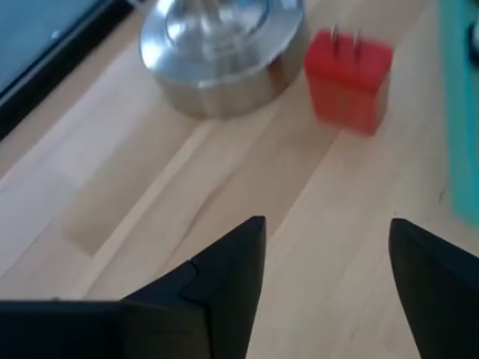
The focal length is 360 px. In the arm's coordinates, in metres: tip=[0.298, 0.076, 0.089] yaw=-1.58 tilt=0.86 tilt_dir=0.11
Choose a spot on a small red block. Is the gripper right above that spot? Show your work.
Small red block: pixel (347, 78)
Spot straight below the gripper: (338, 291)
Offset right in the picture ~ 0.013 m
Offset up in the picture ~ 0.101 m
Picture right, in the arm's axes = (cos(yaw), sin(yaw)) = (cos(-1.58), sin(-1.58)) = (-0.009, -1.000)
Picture up, in the arm's axes = (-sin(yaw), cos(yaw)) = (1.000, -0.009)
Move = offset right * picture right + offset up * picture up = 0.013 * (-0.009, -1.000) + 0.101 * (1.000, -0.009) = (0.101, -0.014) m
New position = tip + move = (0.298, 0.076) + (0.101, -0.014) = (0.399, 0.062) m
Distance to move = sqrt(0.101**2 + (-0.014)**2) = 0.102 m
Lined up (within 0.02 m)? 0.102 >= 0.02, so no
